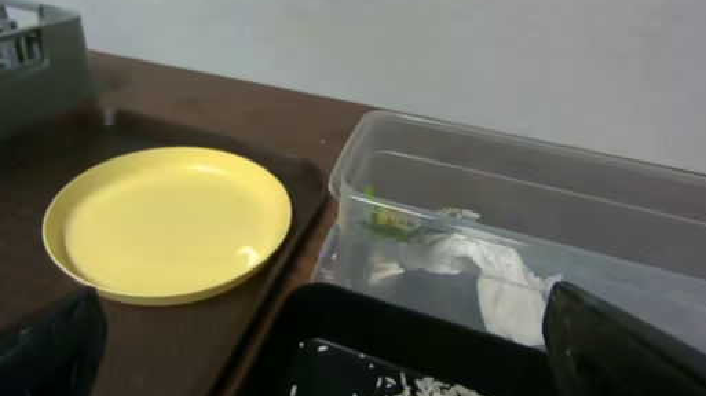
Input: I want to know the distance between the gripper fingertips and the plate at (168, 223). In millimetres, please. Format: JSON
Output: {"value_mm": 294}
